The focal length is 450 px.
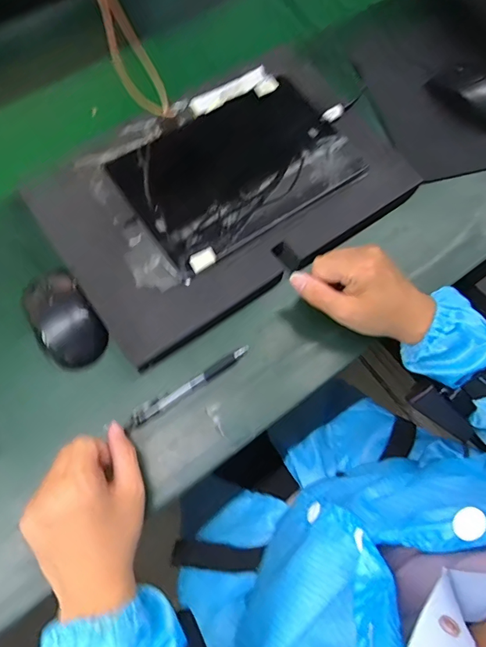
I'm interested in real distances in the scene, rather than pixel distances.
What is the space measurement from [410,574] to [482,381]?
21.2 cm

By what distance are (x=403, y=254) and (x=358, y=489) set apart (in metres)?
0.264

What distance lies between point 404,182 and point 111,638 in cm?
50.1

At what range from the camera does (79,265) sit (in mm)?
459

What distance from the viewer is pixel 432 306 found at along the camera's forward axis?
0.437 meters

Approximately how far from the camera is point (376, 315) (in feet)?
1.376

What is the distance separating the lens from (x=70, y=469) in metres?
0.362

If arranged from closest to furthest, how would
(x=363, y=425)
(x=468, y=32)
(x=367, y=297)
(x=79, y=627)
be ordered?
(x=79, y=627)
(x=367, y=297)
(x=363, y=425)
(x=468, y=32)

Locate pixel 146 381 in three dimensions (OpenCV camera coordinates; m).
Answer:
(-0.098, 0.059, 0.453)

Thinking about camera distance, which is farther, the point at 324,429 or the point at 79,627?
the point at 324,429

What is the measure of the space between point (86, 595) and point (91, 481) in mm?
82

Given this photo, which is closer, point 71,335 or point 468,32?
point 71,335

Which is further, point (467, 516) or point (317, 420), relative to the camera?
point (317, 420)

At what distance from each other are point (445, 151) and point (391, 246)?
0.197 meters

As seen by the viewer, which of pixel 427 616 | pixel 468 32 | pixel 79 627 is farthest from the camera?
pixel 468 32

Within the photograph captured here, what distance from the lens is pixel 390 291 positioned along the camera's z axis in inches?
16.27

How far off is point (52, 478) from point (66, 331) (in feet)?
0.468

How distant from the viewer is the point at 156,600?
14.90 inches

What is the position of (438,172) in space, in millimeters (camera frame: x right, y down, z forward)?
(271, -210, 620)

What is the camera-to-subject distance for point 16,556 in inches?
15.43

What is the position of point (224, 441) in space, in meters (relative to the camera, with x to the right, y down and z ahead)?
(-0.018, 0.115, 0.435)

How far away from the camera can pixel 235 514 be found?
0.571 meters

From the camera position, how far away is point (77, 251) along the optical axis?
0.464 m
